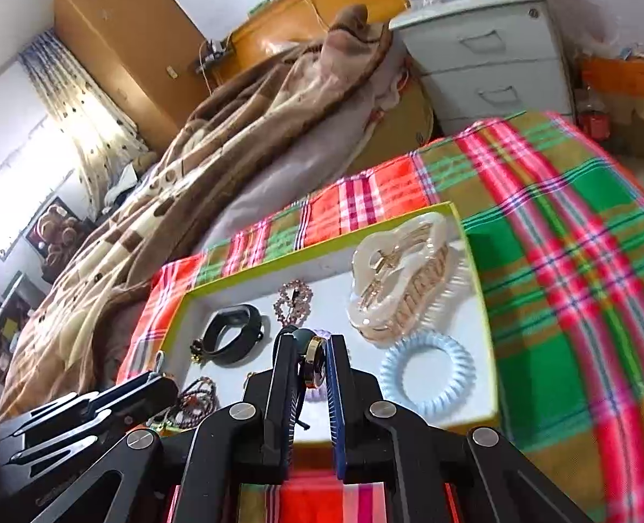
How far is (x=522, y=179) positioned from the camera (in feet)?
0.76

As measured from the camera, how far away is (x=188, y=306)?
333 mm

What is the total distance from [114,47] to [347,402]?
7.260 ft

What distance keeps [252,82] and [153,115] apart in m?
0.98

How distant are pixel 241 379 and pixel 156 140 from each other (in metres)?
2.36

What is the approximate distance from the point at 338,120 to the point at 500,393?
62.1 cm

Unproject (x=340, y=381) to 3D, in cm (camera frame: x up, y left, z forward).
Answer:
(-3.4, -0.6, 9.1)

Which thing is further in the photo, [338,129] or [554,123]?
[338,129]

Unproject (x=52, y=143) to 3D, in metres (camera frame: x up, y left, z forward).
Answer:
(0.909, 2.049, 1.797)

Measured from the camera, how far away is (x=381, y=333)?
19.6cm

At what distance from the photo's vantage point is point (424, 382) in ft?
0.58

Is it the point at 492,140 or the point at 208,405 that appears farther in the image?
the point at 492,140

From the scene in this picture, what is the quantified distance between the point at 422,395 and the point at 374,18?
127.4 centimetres

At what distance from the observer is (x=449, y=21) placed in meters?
0.57

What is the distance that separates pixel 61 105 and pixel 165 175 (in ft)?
5.86

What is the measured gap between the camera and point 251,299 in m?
0.31

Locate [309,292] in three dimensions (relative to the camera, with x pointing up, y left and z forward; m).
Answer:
(-0.026, 0.010, 0.279)

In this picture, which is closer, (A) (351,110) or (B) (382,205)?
(B) (382,205)

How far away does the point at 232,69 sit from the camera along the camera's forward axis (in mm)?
1694

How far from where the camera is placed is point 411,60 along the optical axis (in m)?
0.74

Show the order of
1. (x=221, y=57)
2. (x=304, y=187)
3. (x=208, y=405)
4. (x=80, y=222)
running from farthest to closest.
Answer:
(x=80, y=222), (x=221, y=57), (x=304, y=187), (x=208, y=405)

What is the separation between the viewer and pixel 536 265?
7.27 inches

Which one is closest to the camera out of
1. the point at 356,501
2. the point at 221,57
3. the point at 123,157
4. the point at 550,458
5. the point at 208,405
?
the point at 550,458
